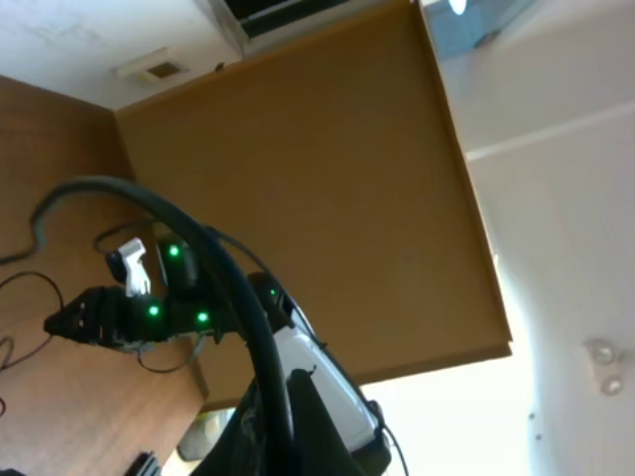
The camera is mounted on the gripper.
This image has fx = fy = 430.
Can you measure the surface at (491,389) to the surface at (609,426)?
Around 0.708 metres, point to point.
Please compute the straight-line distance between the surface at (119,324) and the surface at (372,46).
It's about 0.837 metres.
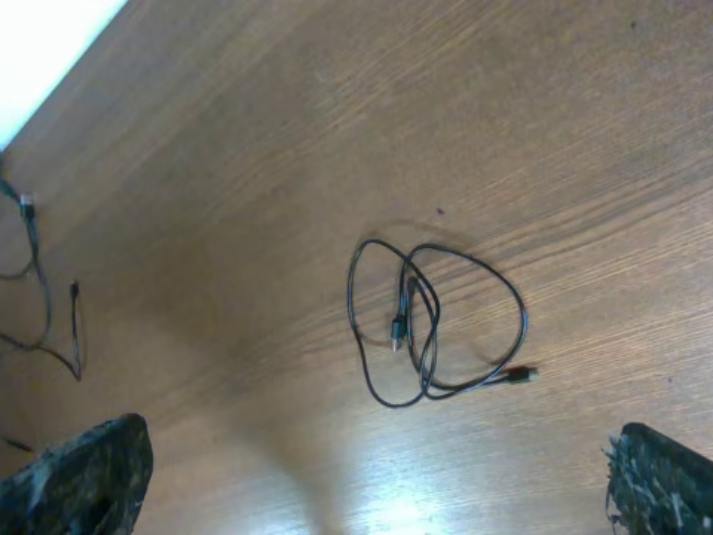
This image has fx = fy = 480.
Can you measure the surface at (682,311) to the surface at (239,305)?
Around 0.393 metres, point to point.
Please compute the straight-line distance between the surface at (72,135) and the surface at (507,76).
It's about 0.513 metres.
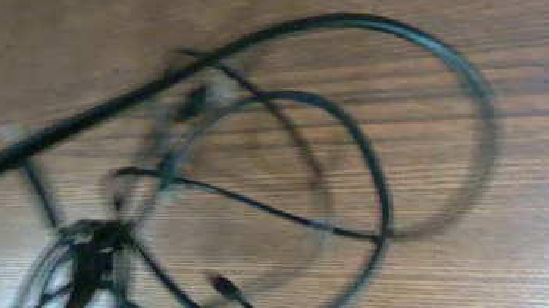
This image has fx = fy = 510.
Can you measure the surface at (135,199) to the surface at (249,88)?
Around 0.094 metres, point to point.
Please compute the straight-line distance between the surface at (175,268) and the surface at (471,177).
It's about 0.161 metres.
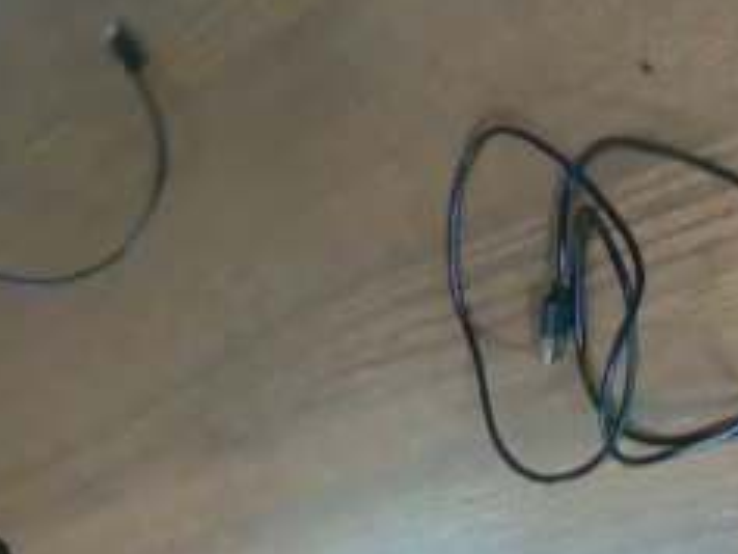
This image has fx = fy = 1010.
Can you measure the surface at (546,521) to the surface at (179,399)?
Around 0.212 metres, point to point.
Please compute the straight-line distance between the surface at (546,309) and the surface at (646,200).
It's about 0.063 metres.
